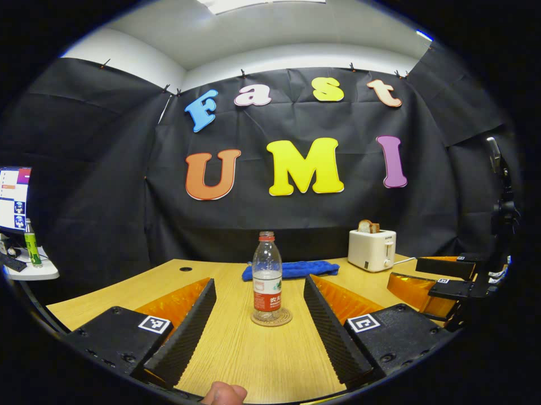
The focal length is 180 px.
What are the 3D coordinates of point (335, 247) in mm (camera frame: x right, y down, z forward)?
(279, 216, 717)

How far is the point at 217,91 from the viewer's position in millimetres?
960

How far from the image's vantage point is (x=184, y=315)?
78 mm

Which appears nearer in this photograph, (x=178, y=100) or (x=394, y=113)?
(x=394, y=113)

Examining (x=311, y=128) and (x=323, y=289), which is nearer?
(x=323, y=289)

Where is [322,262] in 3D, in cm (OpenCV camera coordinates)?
(19.6, 25.2, 61.7)

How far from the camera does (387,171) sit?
72.5 centimetres

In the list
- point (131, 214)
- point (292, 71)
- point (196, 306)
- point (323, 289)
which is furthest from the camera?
point (292, 71)

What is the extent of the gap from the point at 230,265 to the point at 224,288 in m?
0.24

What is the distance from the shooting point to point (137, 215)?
733mm

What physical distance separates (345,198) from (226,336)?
701mm

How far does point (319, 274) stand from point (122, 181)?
3.290 ft

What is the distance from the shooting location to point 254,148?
822 millimetres

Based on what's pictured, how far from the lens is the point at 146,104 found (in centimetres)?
81.9

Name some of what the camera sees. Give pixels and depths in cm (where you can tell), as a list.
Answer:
- white toaster (371, 250): 50.4 cm
- monitor (10, 198)
- clear water bottle (267, 273)
- folded blue cloth (291, 270): 56.3 cm
- green bottle (31, 243)
- round coaster (271, 318): 27.4 cm

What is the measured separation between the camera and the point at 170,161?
855 mm

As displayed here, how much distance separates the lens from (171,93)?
101.2 centimetres

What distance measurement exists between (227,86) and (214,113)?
303 millimetres
